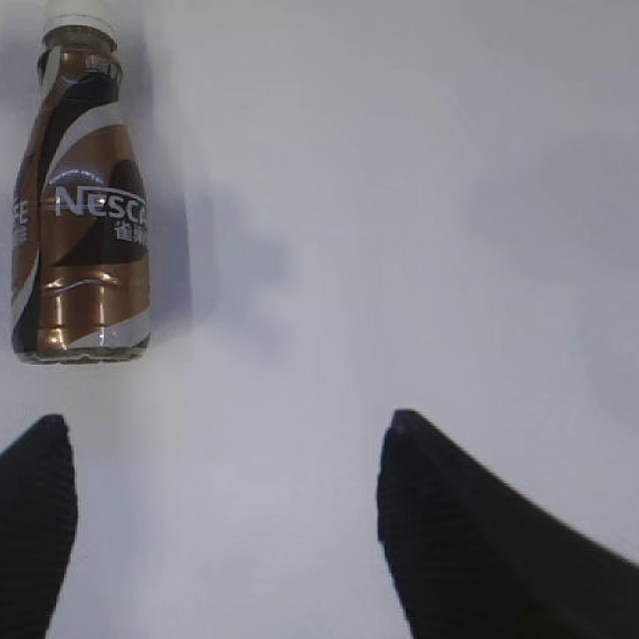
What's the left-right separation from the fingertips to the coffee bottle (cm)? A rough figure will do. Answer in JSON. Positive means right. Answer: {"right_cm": -5}
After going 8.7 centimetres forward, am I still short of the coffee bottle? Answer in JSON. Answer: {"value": true}
